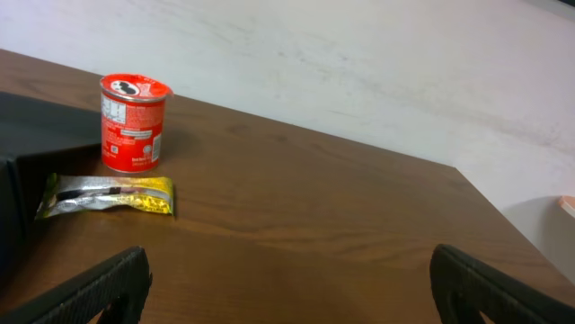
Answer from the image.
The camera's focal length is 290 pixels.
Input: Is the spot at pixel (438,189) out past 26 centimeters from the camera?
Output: yes
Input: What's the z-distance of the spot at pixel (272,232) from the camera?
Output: 34.5 centimeters
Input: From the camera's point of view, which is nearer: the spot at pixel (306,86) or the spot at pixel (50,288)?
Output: the spot at pixel (50,288)
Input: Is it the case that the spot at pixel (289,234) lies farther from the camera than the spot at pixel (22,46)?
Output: no
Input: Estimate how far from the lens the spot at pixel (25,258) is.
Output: 23.4 centimeters
